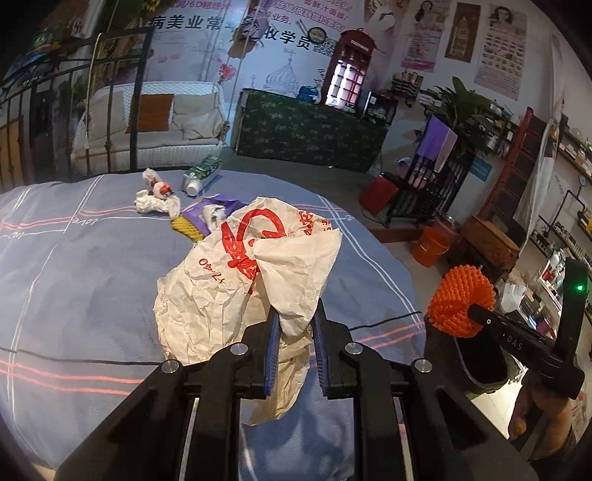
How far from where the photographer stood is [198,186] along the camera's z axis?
0.446 m

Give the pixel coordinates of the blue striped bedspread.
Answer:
(92, 266)

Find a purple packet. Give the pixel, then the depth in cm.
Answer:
[207, 214], 33.4 cm

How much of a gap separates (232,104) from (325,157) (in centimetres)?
127.9

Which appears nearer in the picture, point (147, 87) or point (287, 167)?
point (147, 87)

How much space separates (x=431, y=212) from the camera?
79.90 inches

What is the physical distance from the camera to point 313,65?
2.095 m

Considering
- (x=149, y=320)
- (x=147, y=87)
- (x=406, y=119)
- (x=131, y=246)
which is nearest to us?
(x=149, y=320)

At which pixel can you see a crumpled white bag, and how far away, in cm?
[244, 273], 12.7 cm

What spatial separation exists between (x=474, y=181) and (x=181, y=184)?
2.520m

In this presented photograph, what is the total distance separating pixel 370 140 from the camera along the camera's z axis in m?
2.629

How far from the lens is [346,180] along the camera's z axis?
241.7 centimetres

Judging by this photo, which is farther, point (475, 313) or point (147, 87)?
point (147, 87)

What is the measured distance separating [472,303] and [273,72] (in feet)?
9.224

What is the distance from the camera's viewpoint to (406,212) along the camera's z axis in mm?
1774

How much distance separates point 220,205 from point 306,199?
10.04 inches

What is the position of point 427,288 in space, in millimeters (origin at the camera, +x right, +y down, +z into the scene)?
(963, 292, 1475)

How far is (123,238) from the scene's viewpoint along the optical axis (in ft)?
0.972

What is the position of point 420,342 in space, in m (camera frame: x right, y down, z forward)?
(0.186, 0.141, 0.288)

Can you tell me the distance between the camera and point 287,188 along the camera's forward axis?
1.905ft
